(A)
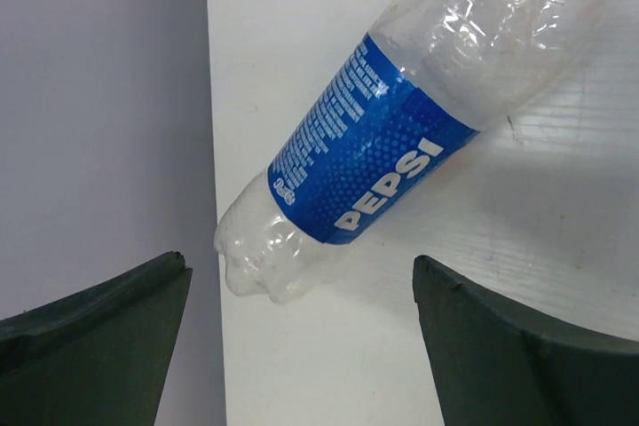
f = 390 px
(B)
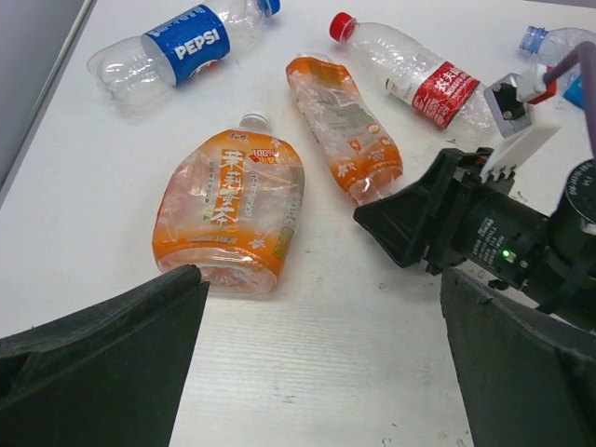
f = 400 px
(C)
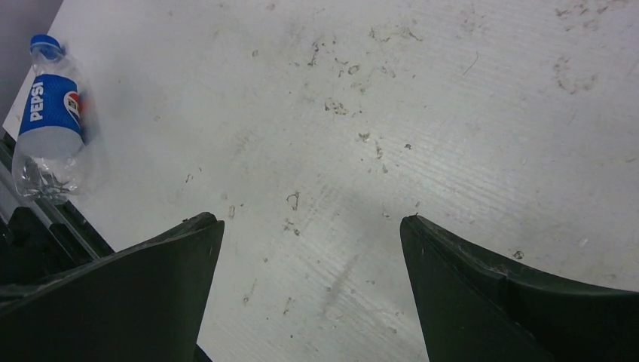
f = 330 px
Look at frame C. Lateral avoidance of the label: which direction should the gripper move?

right

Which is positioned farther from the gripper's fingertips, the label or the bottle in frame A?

the bottle

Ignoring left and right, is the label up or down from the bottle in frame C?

up

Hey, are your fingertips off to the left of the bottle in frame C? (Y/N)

N

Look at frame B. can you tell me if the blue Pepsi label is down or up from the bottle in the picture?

up

